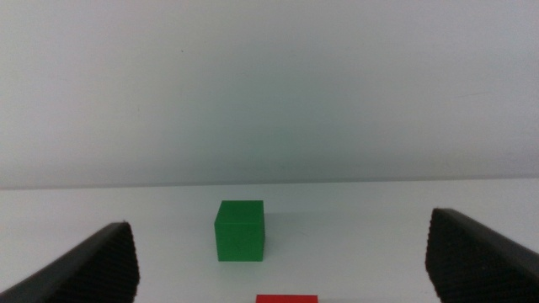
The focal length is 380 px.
Please report the distance between the lens and the green cube.
=> 41.4 cm
To grasp the green cube, what opening width is needed?
=> 5.5 cm
